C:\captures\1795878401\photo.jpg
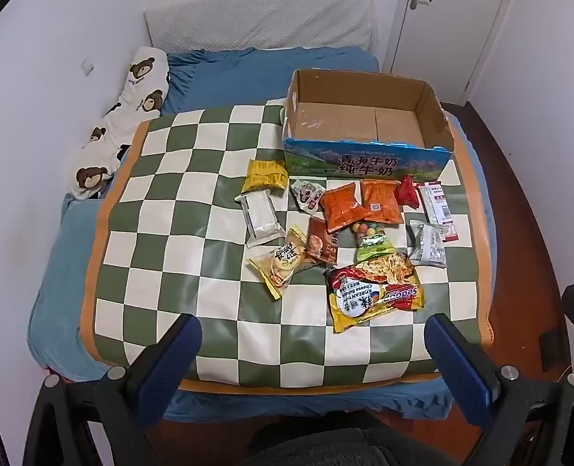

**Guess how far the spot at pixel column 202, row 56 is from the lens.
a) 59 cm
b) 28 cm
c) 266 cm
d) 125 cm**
d

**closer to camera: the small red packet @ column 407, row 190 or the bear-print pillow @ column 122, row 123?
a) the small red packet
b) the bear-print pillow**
a

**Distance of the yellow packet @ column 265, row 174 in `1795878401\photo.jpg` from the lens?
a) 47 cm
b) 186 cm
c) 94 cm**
a

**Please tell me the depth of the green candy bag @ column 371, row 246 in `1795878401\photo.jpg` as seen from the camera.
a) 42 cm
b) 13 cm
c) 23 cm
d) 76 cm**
a

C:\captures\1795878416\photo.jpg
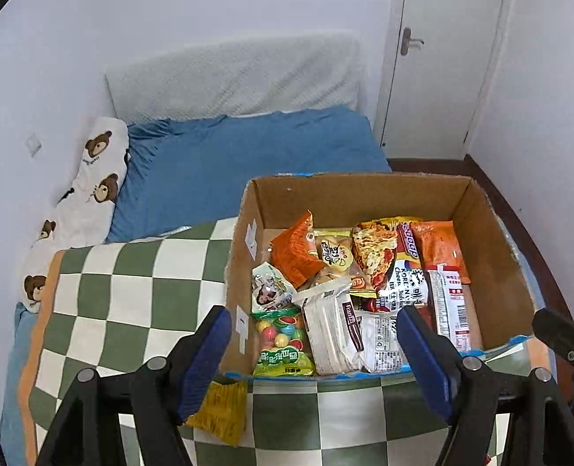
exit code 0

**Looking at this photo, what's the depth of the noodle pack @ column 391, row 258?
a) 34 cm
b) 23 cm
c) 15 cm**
a

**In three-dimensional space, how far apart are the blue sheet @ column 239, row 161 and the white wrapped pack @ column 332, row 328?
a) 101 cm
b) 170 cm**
a

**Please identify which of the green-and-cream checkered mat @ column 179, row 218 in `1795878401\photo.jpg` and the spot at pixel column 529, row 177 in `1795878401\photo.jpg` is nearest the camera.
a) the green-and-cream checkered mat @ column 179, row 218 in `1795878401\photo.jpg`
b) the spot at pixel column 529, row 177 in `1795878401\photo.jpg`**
a

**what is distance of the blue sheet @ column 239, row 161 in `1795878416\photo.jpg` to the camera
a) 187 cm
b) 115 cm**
b

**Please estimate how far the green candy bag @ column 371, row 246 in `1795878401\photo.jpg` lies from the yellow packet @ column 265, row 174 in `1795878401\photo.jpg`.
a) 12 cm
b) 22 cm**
b

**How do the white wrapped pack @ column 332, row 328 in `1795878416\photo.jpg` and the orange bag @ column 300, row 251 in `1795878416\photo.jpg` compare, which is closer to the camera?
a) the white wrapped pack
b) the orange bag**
a

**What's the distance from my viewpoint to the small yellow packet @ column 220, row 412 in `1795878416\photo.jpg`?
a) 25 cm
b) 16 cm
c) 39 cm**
a

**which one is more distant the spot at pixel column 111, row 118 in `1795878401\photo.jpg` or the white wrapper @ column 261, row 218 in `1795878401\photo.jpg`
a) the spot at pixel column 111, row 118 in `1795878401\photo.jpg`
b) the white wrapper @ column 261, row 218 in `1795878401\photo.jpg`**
a

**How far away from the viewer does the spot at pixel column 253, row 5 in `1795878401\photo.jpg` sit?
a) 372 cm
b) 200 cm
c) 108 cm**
c

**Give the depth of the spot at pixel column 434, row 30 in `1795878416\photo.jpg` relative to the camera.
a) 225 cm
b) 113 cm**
b

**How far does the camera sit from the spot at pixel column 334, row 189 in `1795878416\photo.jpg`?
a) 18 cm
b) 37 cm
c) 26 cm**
b

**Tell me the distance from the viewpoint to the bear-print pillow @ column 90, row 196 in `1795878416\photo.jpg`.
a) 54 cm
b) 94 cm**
b

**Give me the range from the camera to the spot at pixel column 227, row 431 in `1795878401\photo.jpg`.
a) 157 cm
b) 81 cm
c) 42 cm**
b

